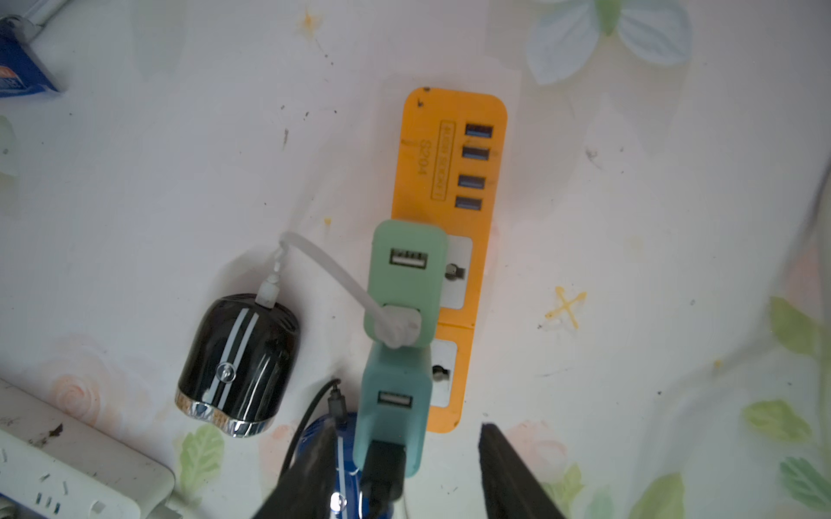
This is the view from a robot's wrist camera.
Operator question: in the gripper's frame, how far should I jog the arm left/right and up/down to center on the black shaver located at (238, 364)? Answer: left by 9.6 centimeters, then down by 2.8 centimeters
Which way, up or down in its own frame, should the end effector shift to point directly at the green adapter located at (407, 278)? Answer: up
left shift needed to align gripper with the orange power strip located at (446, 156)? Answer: no
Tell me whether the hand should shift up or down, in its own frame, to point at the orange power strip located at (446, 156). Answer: up
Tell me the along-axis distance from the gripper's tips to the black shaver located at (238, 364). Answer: approx. 6.0 centimeters
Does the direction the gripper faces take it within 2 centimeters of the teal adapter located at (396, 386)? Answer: yes
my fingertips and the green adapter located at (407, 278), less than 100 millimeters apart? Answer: yes
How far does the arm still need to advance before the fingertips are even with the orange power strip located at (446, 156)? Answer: approx. 8.9 centimeters
